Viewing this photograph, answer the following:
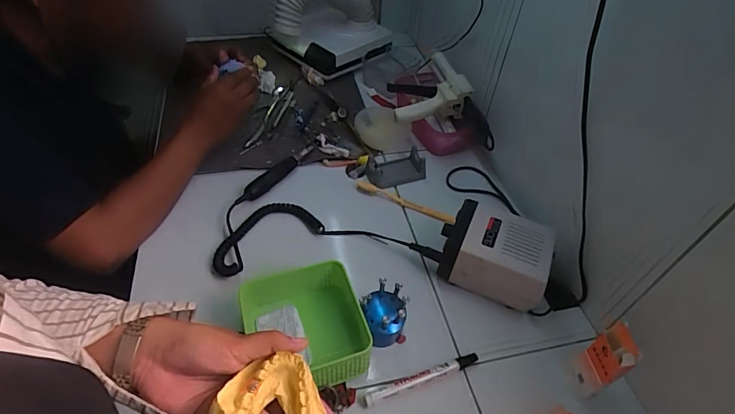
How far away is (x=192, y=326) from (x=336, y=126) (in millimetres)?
557

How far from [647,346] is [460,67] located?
1.827 ft

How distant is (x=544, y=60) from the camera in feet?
2.16

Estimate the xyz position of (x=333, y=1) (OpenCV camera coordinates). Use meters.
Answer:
(-0.072, -0.436, 0.889)

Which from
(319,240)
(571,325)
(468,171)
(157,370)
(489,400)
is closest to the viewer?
(157,370)

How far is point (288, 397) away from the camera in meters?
0.32

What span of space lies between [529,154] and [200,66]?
2.098ft

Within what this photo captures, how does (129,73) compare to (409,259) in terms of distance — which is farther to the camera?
(129,73)

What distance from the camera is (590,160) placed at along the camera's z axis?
0.54 m

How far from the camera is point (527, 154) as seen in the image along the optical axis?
0.78 meters

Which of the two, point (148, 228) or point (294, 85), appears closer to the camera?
point (148, 228)

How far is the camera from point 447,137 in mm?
735

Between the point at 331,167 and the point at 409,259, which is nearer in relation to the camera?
the point at 409,259

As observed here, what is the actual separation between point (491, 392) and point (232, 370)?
1.089ft

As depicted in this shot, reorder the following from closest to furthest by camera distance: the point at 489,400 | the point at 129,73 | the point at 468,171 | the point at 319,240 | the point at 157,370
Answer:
the point at 157,370
the point at 489,400
the point at 319,240
the point at 468,171
the point at 129,73

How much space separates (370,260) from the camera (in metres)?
0.62

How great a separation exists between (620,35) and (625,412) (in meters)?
0.43

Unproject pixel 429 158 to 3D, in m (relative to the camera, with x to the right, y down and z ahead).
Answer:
(0.113, -0.089, 0.762)

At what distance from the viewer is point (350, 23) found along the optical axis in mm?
935

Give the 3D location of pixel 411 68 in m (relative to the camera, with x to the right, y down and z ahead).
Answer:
(0.096, -0.299, 0.905)

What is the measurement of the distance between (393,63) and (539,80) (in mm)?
359

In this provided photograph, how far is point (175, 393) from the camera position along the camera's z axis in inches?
12.12

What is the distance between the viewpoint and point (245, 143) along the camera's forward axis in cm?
76.4
